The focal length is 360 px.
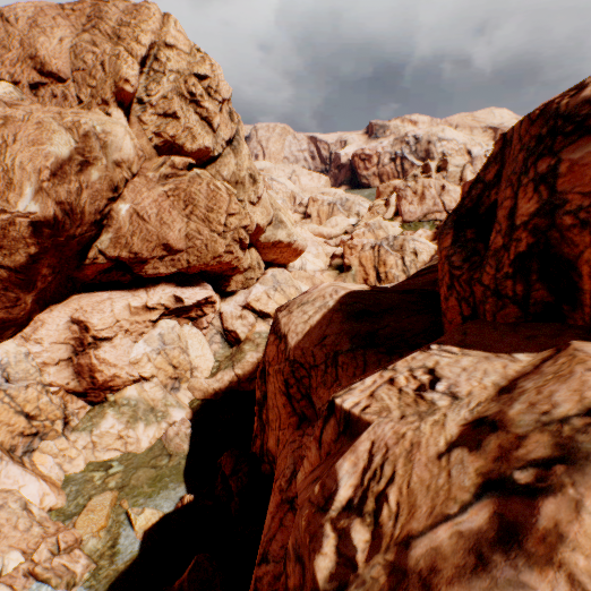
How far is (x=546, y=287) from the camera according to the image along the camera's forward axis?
869 centimetres

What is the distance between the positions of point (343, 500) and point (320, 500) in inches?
17.5

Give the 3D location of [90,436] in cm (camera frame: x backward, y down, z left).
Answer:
(-2802, 1114, 1616)

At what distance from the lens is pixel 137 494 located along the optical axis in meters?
24.0

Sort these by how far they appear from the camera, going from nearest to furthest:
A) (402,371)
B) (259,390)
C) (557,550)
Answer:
(557,550) → (402,371) → (259,390)

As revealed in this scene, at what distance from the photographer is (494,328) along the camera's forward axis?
365 inches

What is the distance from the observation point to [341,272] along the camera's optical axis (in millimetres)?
50726

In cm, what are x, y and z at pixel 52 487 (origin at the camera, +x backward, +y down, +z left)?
(-2406, 1311, 1653)

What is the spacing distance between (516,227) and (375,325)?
8088 mm

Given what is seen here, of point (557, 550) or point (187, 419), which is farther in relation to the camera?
point (187, 419)

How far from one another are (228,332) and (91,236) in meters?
16.2

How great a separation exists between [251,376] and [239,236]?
13936 mm

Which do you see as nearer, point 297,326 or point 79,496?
point 297,326

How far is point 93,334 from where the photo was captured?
92.8ft

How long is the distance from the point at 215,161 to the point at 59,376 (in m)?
24.1

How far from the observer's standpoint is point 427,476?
5373mm

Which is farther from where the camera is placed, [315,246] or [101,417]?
[315,246]

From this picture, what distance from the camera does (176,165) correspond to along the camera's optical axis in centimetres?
3252

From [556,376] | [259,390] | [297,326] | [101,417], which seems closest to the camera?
[556,376]

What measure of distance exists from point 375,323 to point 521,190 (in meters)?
8.52

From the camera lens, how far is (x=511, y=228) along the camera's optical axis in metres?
9.45

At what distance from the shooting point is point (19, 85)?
2998cm

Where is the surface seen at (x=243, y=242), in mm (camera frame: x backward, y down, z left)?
(-37314, -5267, 5226)
